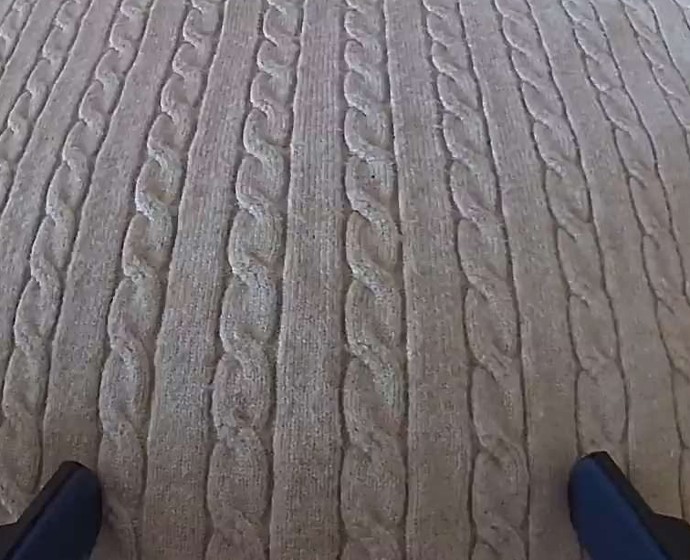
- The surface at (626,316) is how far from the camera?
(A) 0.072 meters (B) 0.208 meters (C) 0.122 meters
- C
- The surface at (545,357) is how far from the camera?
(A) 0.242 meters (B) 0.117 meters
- B
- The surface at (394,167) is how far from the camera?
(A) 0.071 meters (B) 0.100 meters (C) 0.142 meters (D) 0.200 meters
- C
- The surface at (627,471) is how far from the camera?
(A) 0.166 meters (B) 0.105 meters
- B
